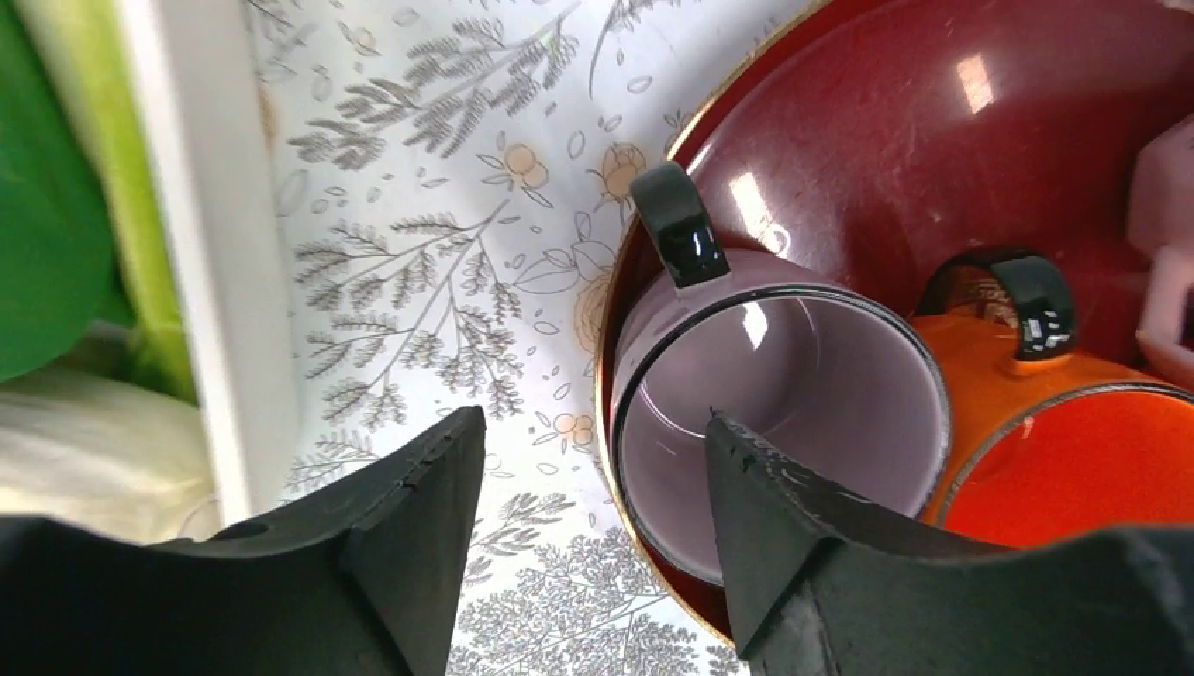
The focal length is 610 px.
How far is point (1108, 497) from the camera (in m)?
0.201
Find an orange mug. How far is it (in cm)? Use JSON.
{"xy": [1072, 454], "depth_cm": 21.3}
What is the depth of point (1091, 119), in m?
0.216
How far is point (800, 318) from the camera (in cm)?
22.7
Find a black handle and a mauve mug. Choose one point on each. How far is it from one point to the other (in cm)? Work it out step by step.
Black handle: pixel (669, 204), depth ≈ 15.7 cm
Mauve mug: pixel (752, 341), depth ≈ 23.1 cm
Difference in the image plane ≈ 5.3 cm
Depth difference = 23.1 - 15.7 = 7.4 cm
Total distance = √(difference in the image plane² + depth difference²) = √(5.3² + 7.4²) = 9.1 cm
